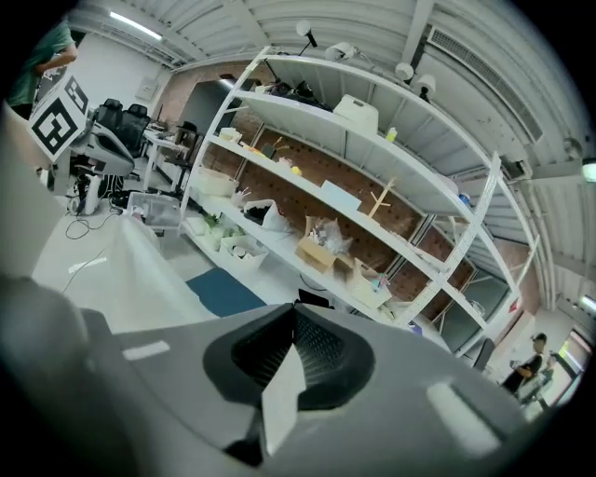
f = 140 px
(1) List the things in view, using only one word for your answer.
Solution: Shelves
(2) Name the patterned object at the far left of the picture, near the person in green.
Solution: A white board with black square markers
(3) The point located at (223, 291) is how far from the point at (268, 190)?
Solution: 1.191 metres
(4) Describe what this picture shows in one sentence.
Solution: A fisheye view of a workshop-like room with a tall white shelving unit holding boxes and bags, office chairs to the left, and people at the edges.
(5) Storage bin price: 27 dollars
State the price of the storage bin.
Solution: 27 dollars
